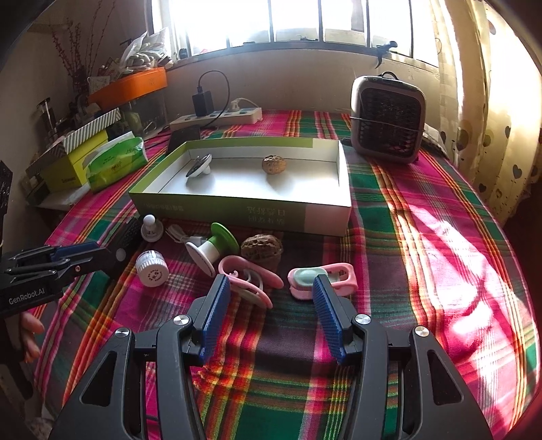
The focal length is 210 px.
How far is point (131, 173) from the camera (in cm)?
32.9
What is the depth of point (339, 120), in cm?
45.2
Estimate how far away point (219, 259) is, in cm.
15.8
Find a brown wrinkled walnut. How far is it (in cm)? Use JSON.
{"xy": [273, 164], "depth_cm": 24.4}
